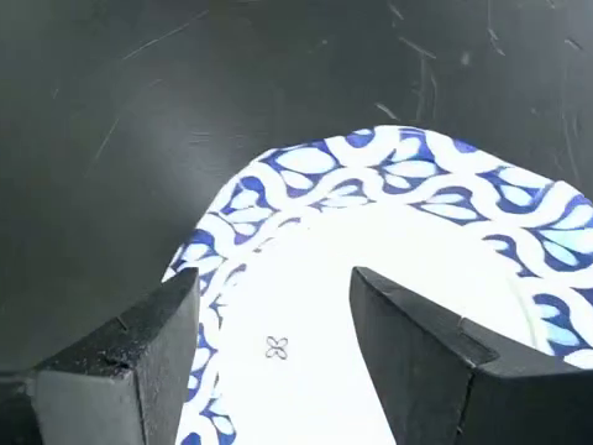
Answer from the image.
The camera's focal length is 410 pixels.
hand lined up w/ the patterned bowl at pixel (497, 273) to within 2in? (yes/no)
no

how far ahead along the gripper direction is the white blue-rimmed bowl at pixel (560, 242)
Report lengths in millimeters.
That'd be 40mm.

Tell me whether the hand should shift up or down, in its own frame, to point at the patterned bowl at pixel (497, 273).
It's down.

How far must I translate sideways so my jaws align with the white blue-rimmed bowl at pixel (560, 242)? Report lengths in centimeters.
Close to 10.5cm to the right.

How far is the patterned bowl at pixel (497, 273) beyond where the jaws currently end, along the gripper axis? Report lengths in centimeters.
About 5.1cm, forward only.

